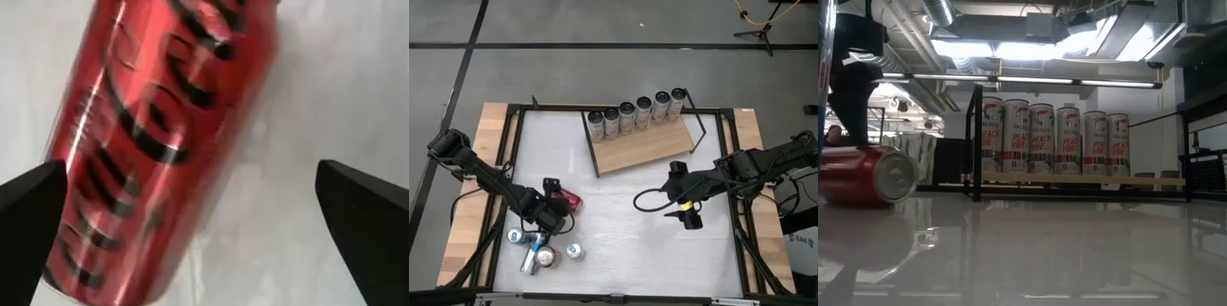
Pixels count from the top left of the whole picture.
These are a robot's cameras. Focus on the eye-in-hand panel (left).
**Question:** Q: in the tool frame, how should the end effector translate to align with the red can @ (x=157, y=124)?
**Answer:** 0.4 in left / 0.6 in up.

